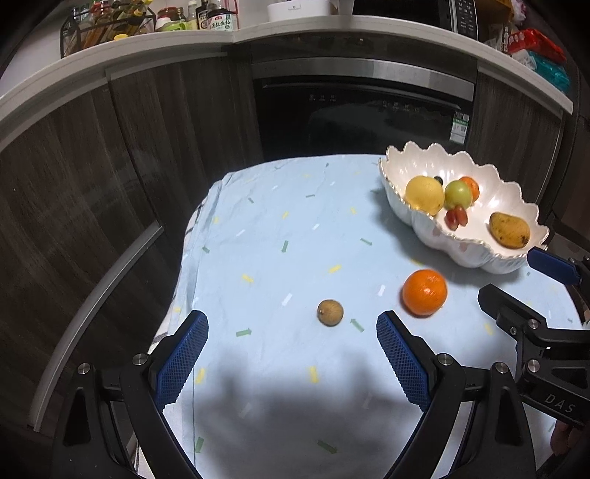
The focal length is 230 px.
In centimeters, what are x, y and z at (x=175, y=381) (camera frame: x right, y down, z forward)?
(-4.5, 5.0, 6.8)

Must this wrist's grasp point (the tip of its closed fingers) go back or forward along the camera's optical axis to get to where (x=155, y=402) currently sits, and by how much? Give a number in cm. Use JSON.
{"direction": "back", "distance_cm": 8.2}

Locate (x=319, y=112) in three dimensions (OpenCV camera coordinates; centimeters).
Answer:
(7.2, -36.9, 52.1)

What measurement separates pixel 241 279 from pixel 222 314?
0.044 m

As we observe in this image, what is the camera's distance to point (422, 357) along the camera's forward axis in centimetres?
6.9

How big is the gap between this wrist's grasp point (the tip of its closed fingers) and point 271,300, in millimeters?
87

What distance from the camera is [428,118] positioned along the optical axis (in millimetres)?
414

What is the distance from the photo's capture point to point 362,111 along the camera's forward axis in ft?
1.569

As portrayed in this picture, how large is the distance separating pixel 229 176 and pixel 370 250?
0.941 feet

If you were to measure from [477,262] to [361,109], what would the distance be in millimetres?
475

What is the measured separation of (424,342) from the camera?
0.078 m

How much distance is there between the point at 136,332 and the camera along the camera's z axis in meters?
0.402

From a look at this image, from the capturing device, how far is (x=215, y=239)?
27.4cm

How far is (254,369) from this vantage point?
167 millimetres

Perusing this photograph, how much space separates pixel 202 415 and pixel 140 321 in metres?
0.389

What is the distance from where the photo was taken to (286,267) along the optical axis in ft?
0.797

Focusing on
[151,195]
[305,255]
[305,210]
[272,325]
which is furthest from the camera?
[151,195]

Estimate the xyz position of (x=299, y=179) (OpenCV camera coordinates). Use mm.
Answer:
(13, -122, 376)

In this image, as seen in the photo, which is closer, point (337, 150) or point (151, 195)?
point (151, 195)

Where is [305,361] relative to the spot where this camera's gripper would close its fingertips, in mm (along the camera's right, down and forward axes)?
(11, 57, 40)

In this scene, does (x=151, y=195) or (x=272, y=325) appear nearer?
(x=272, y=325)

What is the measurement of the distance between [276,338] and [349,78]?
0.572 metres

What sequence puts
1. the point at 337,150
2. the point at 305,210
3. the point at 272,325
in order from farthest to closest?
1. the point at 337,150
2. the point at 305,210
3. the point at 272,325

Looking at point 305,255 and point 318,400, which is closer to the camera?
point 318,400

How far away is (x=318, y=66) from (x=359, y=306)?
55.6cm

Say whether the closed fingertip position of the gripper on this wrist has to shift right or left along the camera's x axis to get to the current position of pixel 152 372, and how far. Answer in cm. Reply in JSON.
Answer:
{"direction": "left", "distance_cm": 4.9}

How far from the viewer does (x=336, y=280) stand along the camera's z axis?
0.228 metres
